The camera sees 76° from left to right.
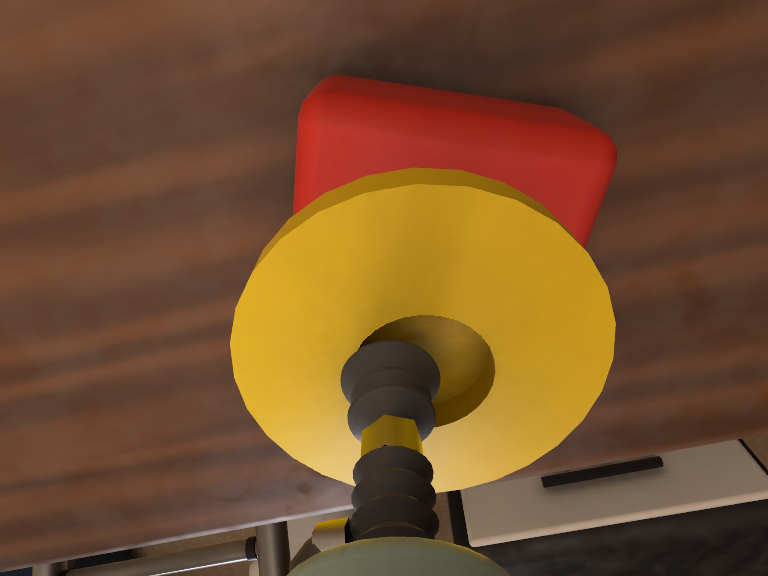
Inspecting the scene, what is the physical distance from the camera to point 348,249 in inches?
4.22

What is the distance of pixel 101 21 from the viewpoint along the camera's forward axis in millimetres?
228

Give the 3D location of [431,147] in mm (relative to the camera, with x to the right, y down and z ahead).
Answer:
(18, -54, 188)

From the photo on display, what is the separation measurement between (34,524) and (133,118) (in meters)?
0.362

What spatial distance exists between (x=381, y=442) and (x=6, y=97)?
0.881 feet

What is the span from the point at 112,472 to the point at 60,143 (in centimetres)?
25.2

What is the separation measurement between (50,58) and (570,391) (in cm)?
27.1

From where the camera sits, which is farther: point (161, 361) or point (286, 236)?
point (161, 361)

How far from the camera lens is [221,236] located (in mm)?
282

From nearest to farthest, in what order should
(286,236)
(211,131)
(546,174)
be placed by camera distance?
(286,236) → (546,174) → (211,131)

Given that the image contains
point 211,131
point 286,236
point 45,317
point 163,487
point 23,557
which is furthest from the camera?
point 23,557

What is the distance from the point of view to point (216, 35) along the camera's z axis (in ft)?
0.759

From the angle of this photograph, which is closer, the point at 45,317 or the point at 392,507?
the point at 392,507

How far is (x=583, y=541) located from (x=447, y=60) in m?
0.741

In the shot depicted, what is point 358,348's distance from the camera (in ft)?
0.423

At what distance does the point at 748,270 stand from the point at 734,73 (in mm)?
118

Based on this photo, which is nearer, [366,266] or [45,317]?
[366,266]

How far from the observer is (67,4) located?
8.85 inches

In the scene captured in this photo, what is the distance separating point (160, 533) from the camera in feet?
1.361

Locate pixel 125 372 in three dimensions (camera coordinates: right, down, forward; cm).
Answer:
(-17.3, 5.7, 33.0)

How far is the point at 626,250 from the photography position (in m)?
0.287

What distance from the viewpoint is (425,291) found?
0.364 feet

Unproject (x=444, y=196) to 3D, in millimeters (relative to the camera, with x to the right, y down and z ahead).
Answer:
(13, -19, 102)
